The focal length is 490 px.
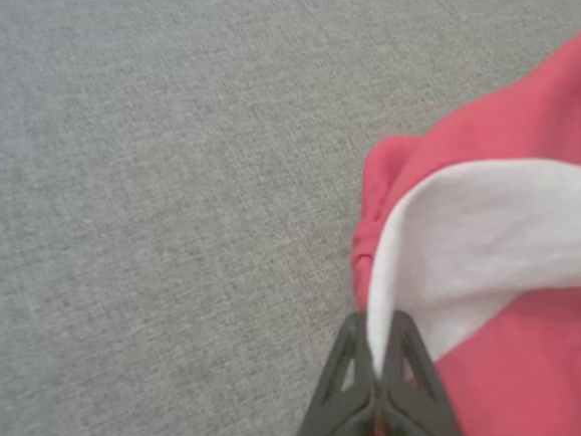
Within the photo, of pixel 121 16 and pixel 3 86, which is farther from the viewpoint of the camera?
pixel 121 16

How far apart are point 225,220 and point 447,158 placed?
6.6cm

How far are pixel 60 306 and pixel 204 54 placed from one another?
10.1 centimetres

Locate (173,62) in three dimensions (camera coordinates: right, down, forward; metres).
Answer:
(-0.038, -0.051, 0.181)

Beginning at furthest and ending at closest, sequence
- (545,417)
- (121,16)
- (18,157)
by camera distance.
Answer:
(121,16)
(18,157)
(545,417)

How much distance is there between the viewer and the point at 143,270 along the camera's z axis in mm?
132

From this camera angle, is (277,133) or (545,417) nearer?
(545,417)

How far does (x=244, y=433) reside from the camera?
11.0 centimetres

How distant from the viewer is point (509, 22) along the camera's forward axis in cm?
21.8

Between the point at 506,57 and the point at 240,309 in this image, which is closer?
the point at 240,309

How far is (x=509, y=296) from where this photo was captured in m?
0.098

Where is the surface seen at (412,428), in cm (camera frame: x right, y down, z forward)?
(1.8, 3.1, 6.8)

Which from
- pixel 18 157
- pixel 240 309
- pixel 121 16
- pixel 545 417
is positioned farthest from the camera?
pixel 121 16

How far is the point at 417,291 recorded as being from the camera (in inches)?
3.87

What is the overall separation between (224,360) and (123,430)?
0.026 meters

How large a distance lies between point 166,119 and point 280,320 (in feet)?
0.249

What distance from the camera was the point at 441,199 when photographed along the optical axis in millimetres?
94

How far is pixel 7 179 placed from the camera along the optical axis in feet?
0.481

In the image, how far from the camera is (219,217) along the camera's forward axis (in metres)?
0.143

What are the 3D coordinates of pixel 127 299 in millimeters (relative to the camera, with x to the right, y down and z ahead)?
(-39, 21, 127)

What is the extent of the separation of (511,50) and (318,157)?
10.8cm

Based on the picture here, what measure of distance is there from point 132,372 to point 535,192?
0.097m

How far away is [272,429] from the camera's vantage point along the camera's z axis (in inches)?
4.34
